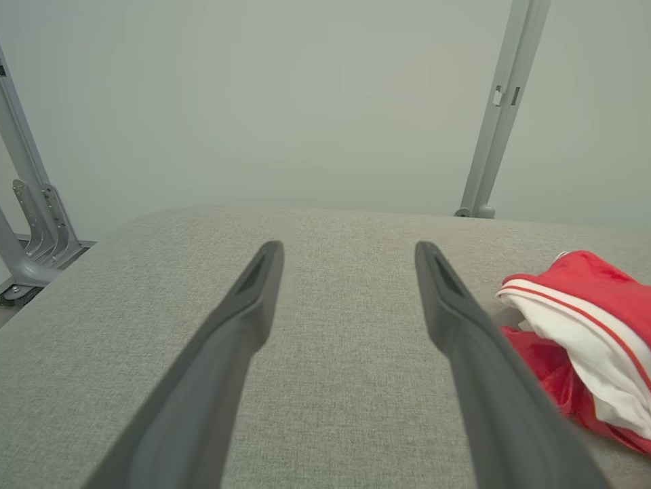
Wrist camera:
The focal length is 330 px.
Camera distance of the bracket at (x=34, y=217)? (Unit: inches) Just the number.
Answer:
32.4
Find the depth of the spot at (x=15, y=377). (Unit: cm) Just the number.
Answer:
23.7
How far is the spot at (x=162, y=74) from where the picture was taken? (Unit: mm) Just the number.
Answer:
635
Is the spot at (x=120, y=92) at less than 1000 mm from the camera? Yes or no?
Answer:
yes
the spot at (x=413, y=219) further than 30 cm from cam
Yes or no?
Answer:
yes
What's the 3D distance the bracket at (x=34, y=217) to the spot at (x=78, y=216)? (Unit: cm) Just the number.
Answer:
10.6
